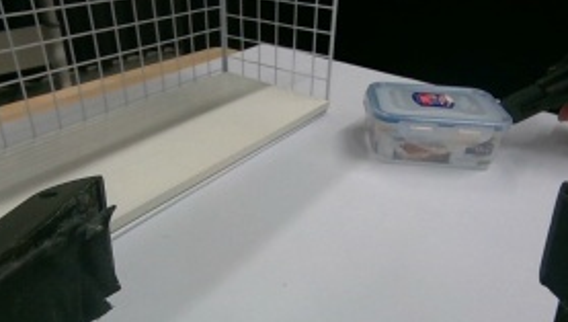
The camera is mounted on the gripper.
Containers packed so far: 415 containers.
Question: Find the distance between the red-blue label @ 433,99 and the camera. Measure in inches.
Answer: About 17.0 inches.

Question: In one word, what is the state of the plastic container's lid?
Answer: Closed

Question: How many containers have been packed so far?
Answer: 415 containers

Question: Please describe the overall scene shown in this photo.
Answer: A transparent plastic container with a blue-rimmed lid rests on a white surface, with a dark object beside it at the right. On the left, a white wire grid stands around a flat, pale board. Dark gripper parts appear at the lower left and right edges, and the background is largely dark.

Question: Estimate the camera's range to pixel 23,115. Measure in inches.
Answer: About 17.6 inches.

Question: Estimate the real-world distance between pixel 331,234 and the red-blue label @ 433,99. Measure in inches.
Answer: About 7.5 inches.

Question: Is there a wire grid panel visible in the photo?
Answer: Yes, there is.

